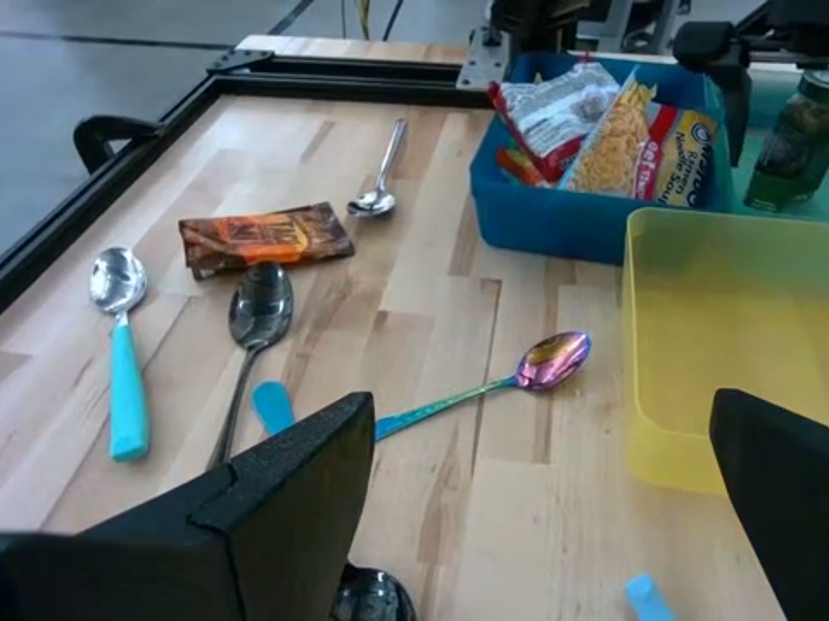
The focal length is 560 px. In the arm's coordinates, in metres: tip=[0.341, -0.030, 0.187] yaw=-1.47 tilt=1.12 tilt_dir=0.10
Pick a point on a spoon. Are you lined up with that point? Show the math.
Spoon: pixel (555, 356)
Going straight down, the gripper lands: below the picture
Gap right in the picture ≈ 0.029 m
Gap up in the picture ≈ 0.172 m
Picture right, in the arm's axes = (cos(yaw), sin(yaw)) = (cos(-1.47), sin(-1.47)) = (0.101, -0.995)
Picture up, in the arm's axes = (-sin(yaw), cos(yaw)) = (0.995, 0.101)
Move = gap right × picture right + gap up × picture up = 0.029 × (0.101, -0.995) + 0.172 × (0.995, 0.101) = (0.174, -0.011) m
Goal = tip + move = (0.341, -0.030) + (0.174, -0.011) = (0.515, -0.041) m
Distance to move = √(0.174² + (-0.011)²) = 0.174 m
Lined up (within 0.02 m)? 0.174 ≥ 0.02, so no
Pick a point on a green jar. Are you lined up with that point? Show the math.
Green jar: pixel (812, 121)
Going straight down, the gripper lands: below the picture
Gap right in the picture ≈ 0.242 m
Gap up in the picture ≈ 0.358 m
Picture right, in the arm's axes = (cos(yaw), sin(yaw)) = (cos(-1.47), sin(-1.47)) = (0.101, -0.995)
Picture up, in the arm's axes = (-sin(yaw), cos(yaw)) = (0.995, 0.101)
Move = gap right × picture right + gap up × picture up = 0.242 × (0.101, -0.995) + 0.358 × (0.995, 0.101) = (0.381, -0.205) m
Goal = tip + move = (0.341, -0.030) + (0.381, -0.205) = (0.722, -0.235) m
Distance to move = √(0.381² + (-0.205)²) = 0.433 m
Lined up (within 0.02 m)? 0.433 ≥ 0.02, so no
